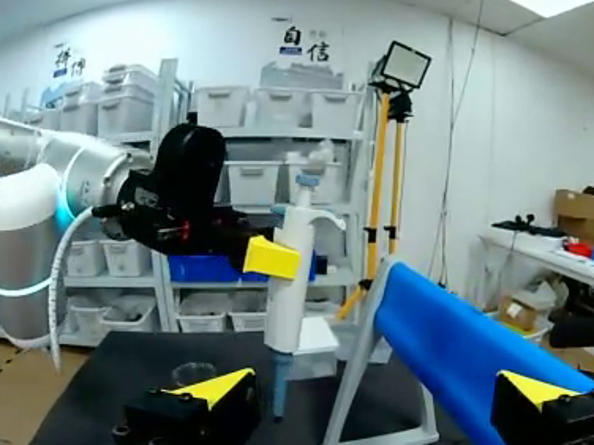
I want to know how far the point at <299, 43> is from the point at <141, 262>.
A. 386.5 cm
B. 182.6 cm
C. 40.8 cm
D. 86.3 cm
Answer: B. 182.6 cm
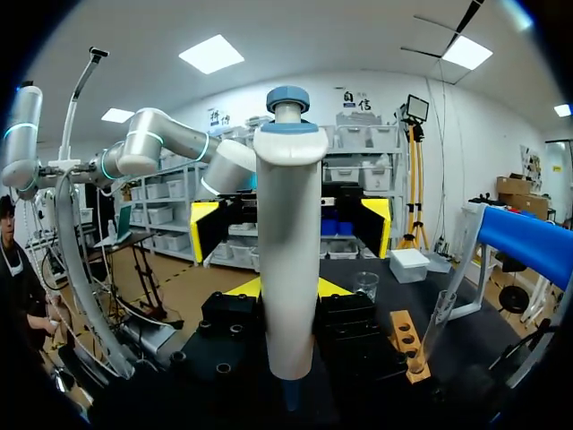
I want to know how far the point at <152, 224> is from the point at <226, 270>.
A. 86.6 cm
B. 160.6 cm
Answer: B. 160.6 cm
